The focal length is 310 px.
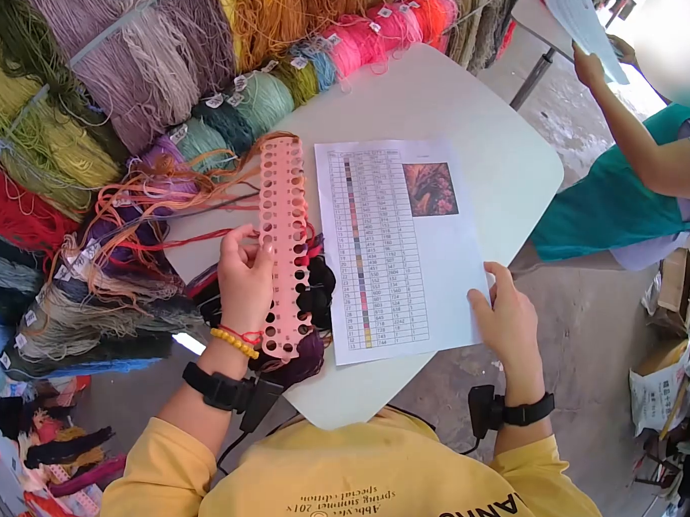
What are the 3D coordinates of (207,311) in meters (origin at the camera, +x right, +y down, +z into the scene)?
(-0.178, 0.069, 0.370)

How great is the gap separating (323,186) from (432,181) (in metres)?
0.15

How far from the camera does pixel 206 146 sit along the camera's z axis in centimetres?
34.8

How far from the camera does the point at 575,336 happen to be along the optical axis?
4.898 ft

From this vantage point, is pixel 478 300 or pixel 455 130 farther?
pixel 455 130

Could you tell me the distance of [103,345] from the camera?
471mm

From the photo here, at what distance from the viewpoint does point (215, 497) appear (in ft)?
0.60

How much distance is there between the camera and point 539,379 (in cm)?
29.2

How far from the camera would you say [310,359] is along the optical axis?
32.3cm

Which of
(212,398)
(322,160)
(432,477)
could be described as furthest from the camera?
(322,160)

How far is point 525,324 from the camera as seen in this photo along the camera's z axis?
0.996ft

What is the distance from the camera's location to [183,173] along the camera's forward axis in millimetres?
343

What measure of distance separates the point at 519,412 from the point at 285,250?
34.2 centimetres

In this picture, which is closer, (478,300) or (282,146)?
(478,300)

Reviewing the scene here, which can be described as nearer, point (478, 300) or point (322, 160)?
point (478, 300)

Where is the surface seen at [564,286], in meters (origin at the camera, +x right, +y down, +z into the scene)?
(1.326, 0.164, 1.525)

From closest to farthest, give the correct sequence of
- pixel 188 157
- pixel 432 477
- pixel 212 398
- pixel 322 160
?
pixel 432 477, pixel 212 398, pixel 188 157, pixel 322 160

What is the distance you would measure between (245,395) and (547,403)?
353 mm

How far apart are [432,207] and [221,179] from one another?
293mm

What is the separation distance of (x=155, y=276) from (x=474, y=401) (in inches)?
19.53

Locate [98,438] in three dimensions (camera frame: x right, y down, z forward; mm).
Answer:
(-937, 694, 747)

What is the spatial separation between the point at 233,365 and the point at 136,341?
52.5 cm

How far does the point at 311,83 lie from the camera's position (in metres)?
0.41
